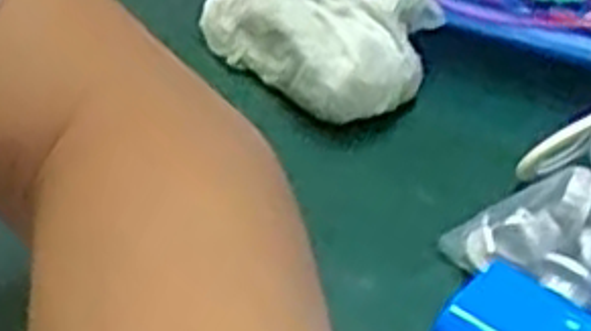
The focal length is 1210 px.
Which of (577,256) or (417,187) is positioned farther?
(417,187)

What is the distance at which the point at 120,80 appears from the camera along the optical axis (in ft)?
0.864

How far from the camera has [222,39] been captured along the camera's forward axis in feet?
1.404

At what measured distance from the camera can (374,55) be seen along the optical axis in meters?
0.399

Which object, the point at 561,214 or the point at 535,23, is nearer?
the point at 561,214

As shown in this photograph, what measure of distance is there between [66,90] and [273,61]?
159 millimetres

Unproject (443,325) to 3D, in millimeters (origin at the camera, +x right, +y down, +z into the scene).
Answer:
(40, 43, 327)

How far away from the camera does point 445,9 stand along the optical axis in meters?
0.426

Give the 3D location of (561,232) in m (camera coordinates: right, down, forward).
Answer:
(0.077, 0.019, 0.349)

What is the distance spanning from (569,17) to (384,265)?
13.0 centimetres

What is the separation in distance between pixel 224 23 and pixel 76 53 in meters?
0.170

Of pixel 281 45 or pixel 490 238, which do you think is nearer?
pixel 490 238

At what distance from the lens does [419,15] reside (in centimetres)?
42.5

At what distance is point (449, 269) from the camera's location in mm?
360

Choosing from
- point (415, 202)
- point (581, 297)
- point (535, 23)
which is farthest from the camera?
point (535, 23)

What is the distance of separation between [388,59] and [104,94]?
0.519ft

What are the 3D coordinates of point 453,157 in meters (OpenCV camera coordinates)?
(0.054, -0.003, 0.413)

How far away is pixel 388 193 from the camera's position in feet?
1.297

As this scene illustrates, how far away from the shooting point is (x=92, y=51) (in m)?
0.262

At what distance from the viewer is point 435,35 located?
0.424 metres

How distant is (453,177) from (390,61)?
44 millimetres

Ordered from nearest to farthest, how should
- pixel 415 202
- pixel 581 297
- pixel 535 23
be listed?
pixel 581 297, pixel 415 202, pixel 535 23
